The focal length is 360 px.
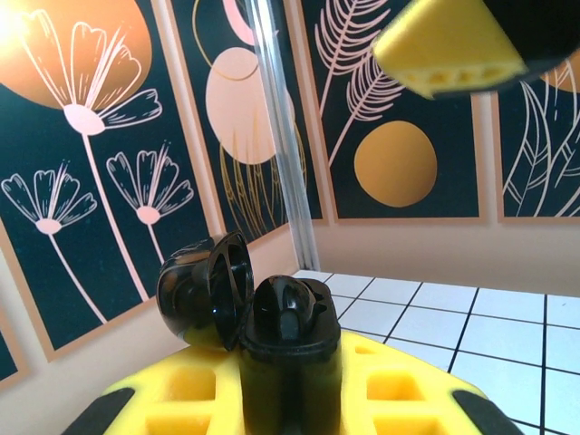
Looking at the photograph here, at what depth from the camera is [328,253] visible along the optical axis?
0.912 metres

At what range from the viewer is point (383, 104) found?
72.2cm

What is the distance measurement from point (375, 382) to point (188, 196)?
0.632m

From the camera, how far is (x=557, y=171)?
1.935 ft

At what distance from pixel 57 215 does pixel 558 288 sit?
82.3 cm

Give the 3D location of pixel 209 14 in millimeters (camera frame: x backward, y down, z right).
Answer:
(-706, -406, -156)

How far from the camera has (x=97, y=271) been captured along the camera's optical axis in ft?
1.745

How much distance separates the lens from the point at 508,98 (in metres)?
0.599

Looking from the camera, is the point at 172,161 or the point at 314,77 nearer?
the point at 172,161

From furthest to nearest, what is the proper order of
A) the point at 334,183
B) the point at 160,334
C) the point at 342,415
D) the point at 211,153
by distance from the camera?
the point at 334,183
the point at 211,153
the point at 160,334
the point at 342,415

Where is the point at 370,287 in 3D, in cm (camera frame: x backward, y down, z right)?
(-72.8, 13.9, 16.7)

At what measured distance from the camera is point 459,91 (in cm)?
17.1

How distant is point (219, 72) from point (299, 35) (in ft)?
0.657

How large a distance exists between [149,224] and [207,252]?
568mm

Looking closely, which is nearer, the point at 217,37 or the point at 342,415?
the point at 342,415

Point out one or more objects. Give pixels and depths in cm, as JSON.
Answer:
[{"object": "black charging case", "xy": [290, 340], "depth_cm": 6.3}]

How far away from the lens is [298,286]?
0.234 feet

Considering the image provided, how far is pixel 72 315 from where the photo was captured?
503mm
